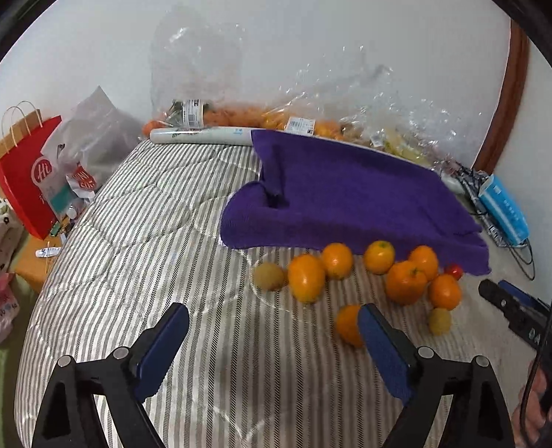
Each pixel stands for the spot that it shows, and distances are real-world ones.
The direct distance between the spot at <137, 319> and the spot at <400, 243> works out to 266 millimetres.
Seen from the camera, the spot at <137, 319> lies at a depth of 154 millimetres.
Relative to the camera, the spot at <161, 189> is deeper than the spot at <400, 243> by 65 millimetres.
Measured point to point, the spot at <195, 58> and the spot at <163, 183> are 203 millimetres apart.
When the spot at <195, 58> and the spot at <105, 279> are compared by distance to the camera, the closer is the spot at <105, 279>.
